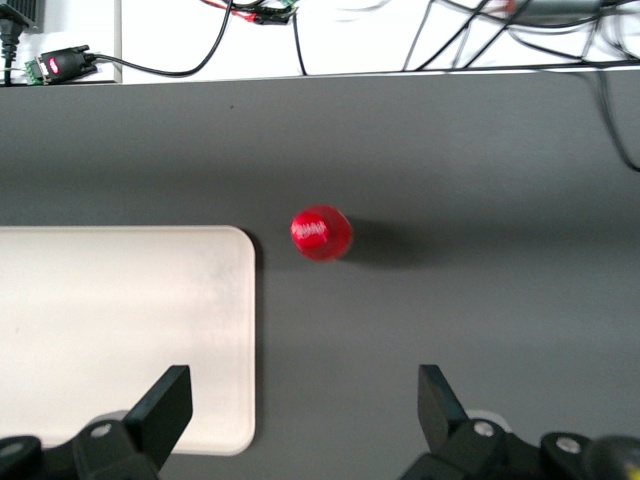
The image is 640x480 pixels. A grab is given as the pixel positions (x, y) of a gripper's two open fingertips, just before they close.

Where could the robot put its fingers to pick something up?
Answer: [[302, 268], [339, 202]]

